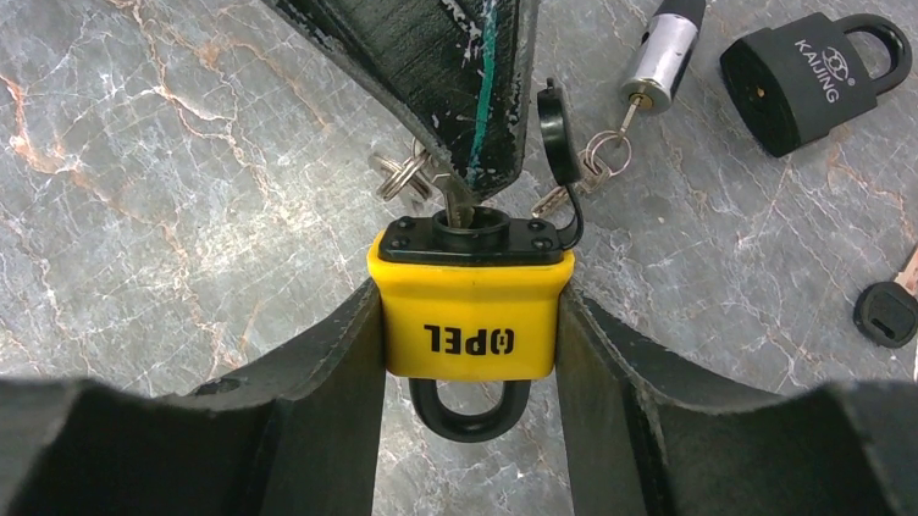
Which one is closer up, the black dust cap or the loose key? The black dust cap.
How wide is the black padlock, so I know how far to open the claw? 5.1 cm.
What's the physical length of the black padlock? 8.9 cm.
